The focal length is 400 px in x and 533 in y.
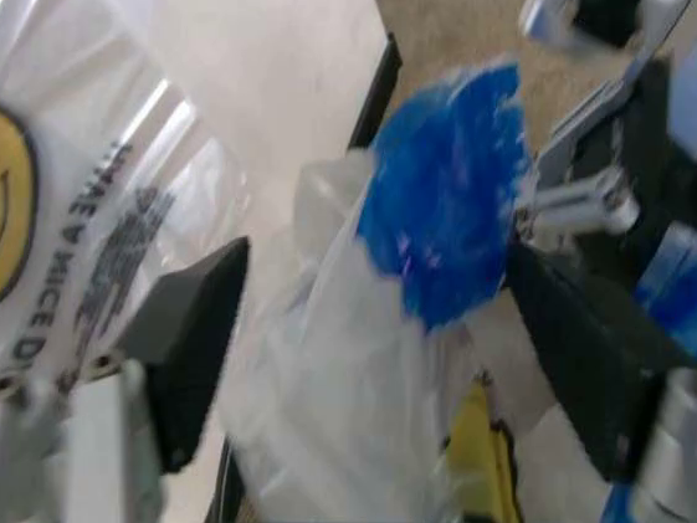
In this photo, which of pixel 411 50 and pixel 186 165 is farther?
pixel 411 50

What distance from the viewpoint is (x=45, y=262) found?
310 mm

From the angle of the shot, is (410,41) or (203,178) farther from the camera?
(410,41)

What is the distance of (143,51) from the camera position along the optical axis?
1.081ft

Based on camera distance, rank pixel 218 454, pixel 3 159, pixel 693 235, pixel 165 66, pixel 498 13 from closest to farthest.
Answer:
1. pixel 693 235
2. pixel 3 159
3. pixel 165 66
4. pixel 218 454
5. pixel 498 13

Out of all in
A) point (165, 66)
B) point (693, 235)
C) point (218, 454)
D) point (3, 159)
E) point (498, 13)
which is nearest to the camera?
point (693, 235)

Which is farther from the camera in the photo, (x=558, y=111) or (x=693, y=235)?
(x=558, y=111)

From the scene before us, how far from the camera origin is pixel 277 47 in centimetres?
50.0

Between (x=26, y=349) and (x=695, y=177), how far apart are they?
0.399 m

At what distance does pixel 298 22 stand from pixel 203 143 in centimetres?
21.3

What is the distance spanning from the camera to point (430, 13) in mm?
769

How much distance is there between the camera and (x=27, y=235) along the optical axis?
298mm

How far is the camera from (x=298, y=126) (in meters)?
0.554

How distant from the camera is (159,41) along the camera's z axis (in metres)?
0.376

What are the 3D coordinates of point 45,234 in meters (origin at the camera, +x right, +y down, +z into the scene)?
(-0.239, -0.016, 0.312)

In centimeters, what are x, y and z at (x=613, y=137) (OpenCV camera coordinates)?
(10.3, -3.6, 15.6)

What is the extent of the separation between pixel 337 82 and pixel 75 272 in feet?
1.339

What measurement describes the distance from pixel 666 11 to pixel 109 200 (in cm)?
38.3

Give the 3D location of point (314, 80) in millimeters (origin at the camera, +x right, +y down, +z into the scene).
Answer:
(-47, -192, 567)

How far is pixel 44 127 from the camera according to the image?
0.306 meters

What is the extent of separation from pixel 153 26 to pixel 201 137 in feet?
0.280

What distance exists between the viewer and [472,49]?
2.262 feet

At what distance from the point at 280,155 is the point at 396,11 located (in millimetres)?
432
